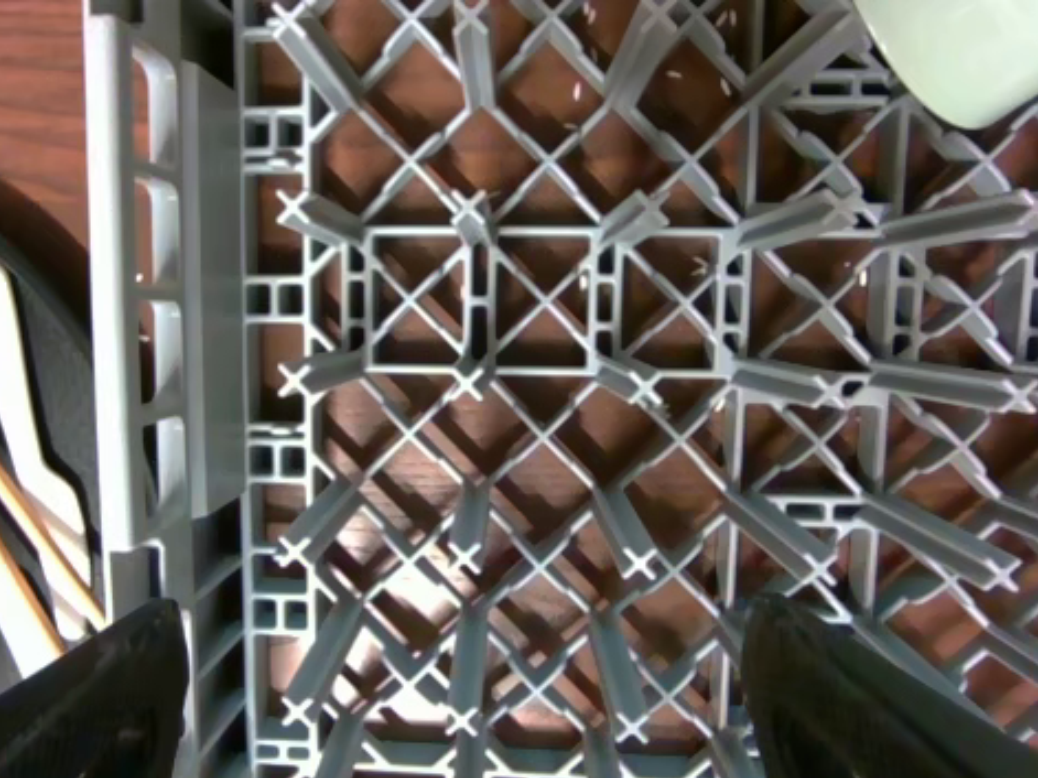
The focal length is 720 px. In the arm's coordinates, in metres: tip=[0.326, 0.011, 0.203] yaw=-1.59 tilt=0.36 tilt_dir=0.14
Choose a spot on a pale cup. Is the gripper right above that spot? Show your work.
Pale cup: pixel (995, 53)
Where the gripper would land: (492, 443)
Offset right in the image ≈ 0.131 m
Offset up in the image ≈ 0.117 m
Image right, in the arm's axes = (cos(yaw), sin(yaw)) = (cos(-1.59), sin(-1.59)) = (-0.019, -1.000)
Image up, in the arm's axes = (-sin(yaw), cos(yaw)) = (1.000, -0.019)
Move = offset right × image right + offset up × image up = 0.131 × (-0.019, -1.000) + 0.117 × (1.000, -0.019) = (0.115, -0.133) m
Goal = tip + move = (0.326, 0.011) + (0.115, -0.133) = (0.441, -0.122) m
Distance to move = √(0.115² + (-0.133)²) = 0.176 m
Lined up (within 0.02 m)? 0.176 ≥ 0.02, so no
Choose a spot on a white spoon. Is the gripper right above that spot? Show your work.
White spoon: pixel (3, 362)
Where the gripper would land: (492, 443)
Offset right in the image ≈ -0.212 m
Offset up in the image ≈ 0.034 m
Image right, in the arm's axes = (cos(yaw), sin(yaw)) = (cos(-1.59), sin(-1.59)) = (-0.019, -1.000)
Image up, in the arm's axes = (-sin(yaw), cos(yaw)) = (1.000, -0.019)
Move = offset right × image right + offset up × image up = -0.212 × (-0.019, -1.000) + 0.034 × (1.000, -0.019) = (0.038, 0.211) m
Goal = tip + move = (0.326, 0.011) + (0.038, 0.211) = (0.364, 0.222) m
Distance to move = √(0.038² + 0.211²) = 0.214 m
Lined up (within 0.02 m)? 0.214 ≥ 0.02, so no
